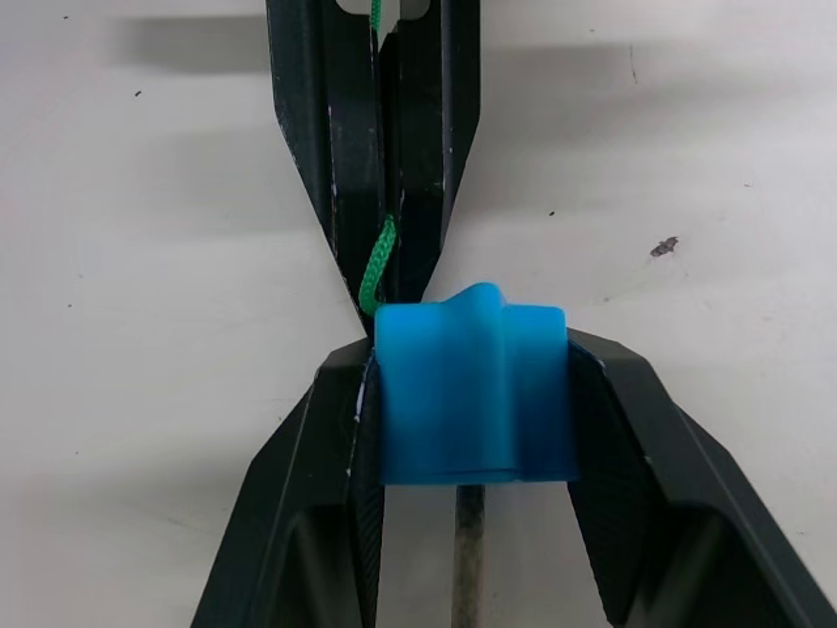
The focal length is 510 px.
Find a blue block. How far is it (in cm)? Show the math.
Location: (474, 385)
Edges: (469, 289), (479, 485)
Span in the image = sqrt((479 - 469)^2 + (485 - 289)^2) = 196 px
Physical span ≈ 2.9 cm
Depth = focal length * physical span / span in the image = 510 * 2.9 / 196 = 7.5 cm
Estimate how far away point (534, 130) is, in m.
0.12
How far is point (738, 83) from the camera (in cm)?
12.4
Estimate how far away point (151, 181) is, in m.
0.11
